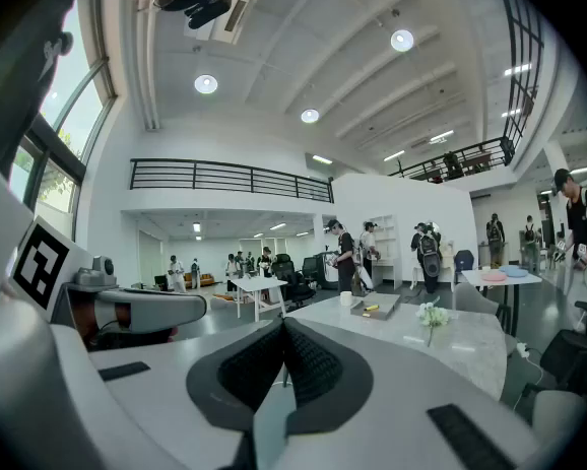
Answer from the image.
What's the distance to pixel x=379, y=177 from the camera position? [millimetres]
approximately 4044 mm
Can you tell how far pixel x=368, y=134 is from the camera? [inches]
approximately 235.5 in
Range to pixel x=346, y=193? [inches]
approximately 195.3 in
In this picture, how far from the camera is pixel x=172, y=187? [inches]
approximately 118.9 in
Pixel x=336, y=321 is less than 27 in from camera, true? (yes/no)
no
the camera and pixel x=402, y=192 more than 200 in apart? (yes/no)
no
